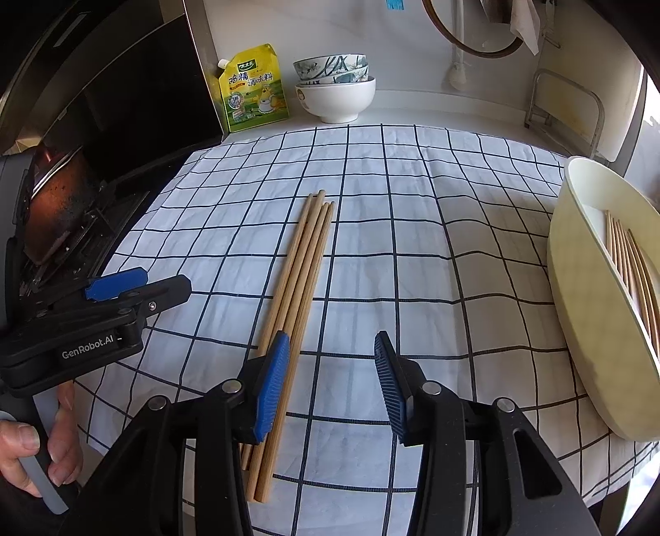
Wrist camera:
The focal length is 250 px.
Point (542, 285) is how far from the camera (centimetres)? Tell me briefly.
Around 15.4 centimetres.
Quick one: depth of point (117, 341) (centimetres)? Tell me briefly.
8.3 centimetres from the camera.
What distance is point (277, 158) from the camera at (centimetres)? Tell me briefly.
Looks like 30.7 centimetres.
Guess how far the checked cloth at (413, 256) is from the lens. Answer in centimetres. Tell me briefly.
The camera is 18.5 centimetres from the checked cloth at (413, 256).
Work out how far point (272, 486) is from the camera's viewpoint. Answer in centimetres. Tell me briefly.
10.3 centimetres.
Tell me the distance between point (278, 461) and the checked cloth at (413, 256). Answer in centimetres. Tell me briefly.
16.6 centimetres or so.
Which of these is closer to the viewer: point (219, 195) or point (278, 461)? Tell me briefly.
Should be point (278, 461).
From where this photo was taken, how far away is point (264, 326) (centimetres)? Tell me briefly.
I'd estimate 16.6 centimetres.
